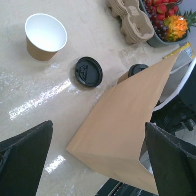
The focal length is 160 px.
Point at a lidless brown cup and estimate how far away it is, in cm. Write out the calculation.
Location: (46, 35)
Endpoints: (26, 39), (67, 34)
Size in the image = √((67 − 26)² + (39 − 34)²) = 41 px
True size ≈ 8.7 cm
Depth = focal length × true size / size in the image = 160 × 8.7 / 41 = 34.0 cm
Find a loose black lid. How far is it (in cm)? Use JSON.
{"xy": [89, 71], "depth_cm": 47.2}
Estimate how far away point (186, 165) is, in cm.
7.4
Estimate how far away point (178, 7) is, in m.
0.72
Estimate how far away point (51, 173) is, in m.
0.37
